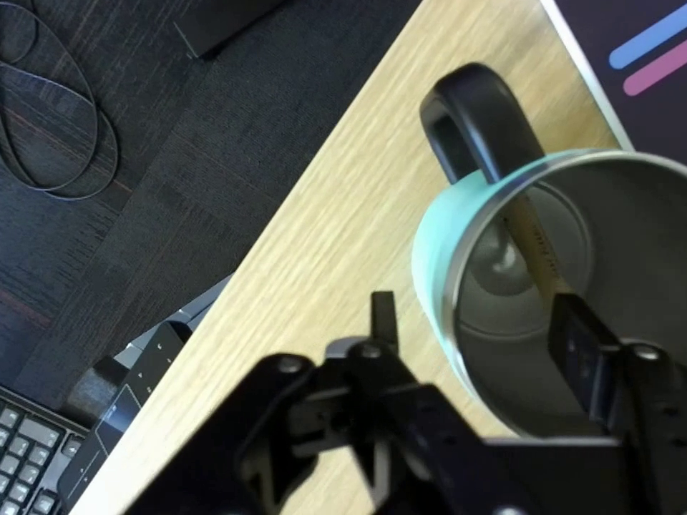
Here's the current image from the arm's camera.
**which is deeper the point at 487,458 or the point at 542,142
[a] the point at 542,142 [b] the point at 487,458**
a

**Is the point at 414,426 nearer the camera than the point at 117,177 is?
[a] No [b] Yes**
b

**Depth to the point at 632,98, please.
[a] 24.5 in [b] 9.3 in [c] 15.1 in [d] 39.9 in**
b

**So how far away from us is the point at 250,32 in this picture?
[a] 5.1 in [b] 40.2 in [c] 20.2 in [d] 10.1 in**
b

